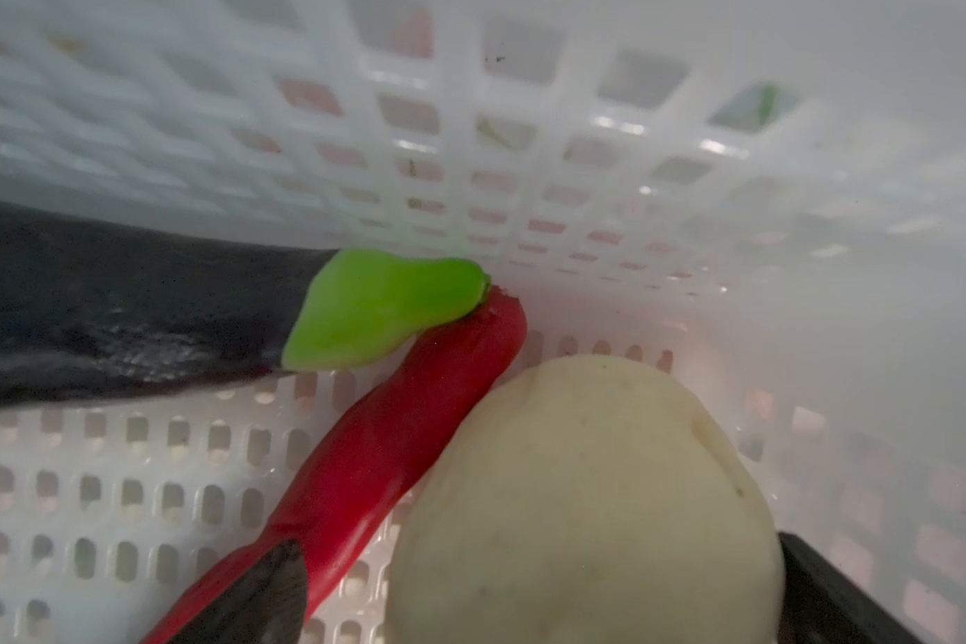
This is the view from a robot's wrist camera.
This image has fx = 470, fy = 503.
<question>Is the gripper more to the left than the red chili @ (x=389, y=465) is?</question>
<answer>nope</answer>
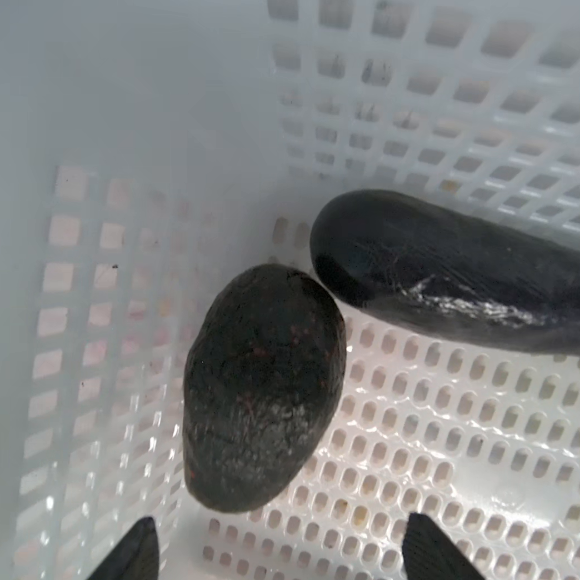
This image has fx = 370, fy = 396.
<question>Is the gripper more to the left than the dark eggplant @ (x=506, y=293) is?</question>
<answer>yep</answer>
